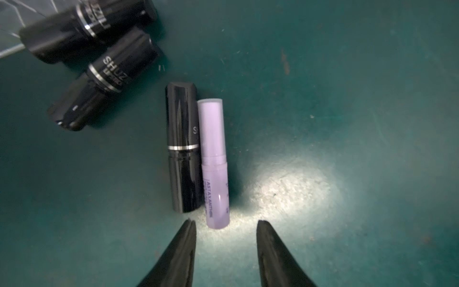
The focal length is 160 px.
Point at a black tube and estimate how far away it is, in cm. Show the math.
Location: (185, 171)
Opposite edges: (179, 82), (188, 211)
Apparent span = √((188 - 179)² + (211 - 82)²) = 129 px
Physical span ≈ 7.8 cm
Distance = focal length × physical span / apparent span = 160 × 7.8 / 129 = 9.7 cm
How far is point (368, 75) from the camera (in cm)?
11.6
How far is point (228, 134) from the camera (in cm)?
11.8
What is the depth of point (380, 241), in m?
0.130
